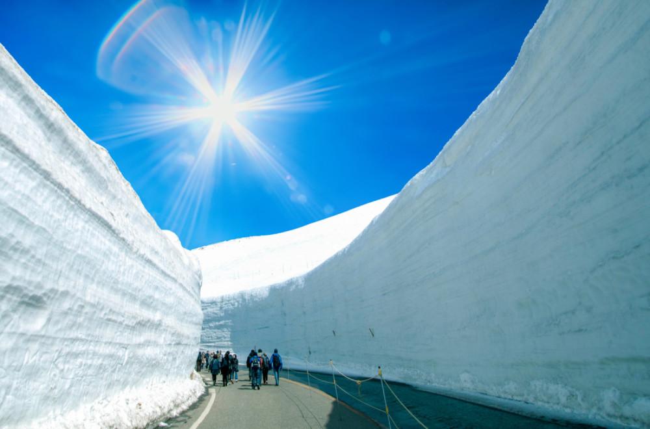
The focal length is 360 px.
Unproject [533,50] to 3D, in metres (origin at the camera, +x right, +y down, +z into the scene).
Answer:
(3.57, -2.81, 6.15)

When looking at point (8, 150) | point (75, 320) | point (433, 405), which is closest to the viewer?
point (8, 150)

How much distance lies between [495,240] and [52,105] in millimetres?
7586

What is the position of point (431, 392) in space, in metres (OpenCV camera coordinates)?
(2.57, 4.28, 8.62)

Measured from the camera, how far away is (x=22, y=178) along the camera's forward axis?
4.09m

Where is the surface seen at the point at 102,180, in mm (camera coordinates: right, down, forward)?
(-3948, -605, 6363)

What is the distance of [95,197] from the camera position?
234 inches

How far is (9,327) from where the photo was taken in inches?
146

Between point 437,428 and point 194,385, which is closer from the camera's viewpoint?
point 437,428

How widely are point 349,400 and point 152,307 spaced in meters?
5.01

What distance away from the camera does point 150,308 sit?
7926 mm

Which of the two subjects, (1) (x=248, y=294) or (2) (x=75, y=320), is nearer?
(2) (x=75, y=320)

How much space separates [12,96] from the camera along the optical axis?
429 centimetres

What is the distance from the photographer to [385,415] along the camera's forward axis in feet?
21.6

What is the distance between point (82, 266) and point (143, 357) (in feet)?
9.53

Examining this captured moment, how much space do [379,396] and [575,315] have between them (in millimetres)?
5120

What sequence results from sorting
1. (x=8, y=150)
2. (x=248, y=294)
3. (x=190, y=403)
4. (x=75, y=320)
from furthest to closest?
(x=248, y=294) > (x=190, y=403) > (x=75, y=320) > (x=8, y=150)

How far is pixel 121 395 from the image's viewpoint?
19.7ft

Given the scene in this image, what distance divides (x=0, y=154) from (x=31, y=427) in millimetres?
2949

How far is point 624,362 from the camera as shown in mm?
4309

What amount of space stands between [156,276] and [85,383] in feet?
12.2

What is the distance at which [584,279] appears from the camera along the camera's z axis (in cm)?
482
